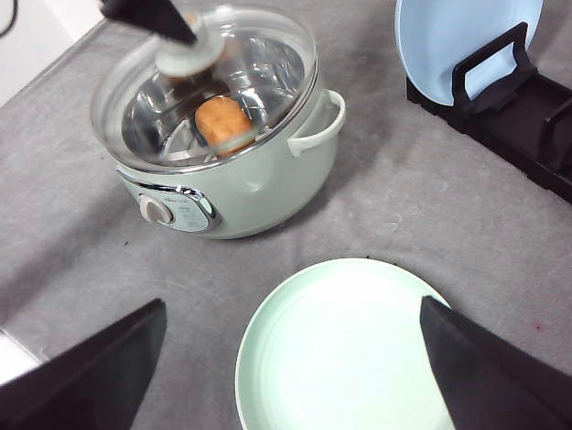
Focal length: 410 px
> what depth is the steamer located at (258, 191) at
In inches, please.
15.8in
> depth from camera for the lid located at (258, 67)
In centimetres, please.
51.1cm
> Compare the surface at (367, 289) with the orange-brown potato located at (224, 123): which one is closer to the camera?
The surface at (367, 289)
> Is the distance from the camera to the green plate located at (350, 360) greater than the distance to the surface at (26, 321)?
Nope
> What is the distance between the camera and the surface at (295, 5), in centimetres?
73.9cm
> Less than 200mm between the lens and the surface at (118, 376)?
Yep
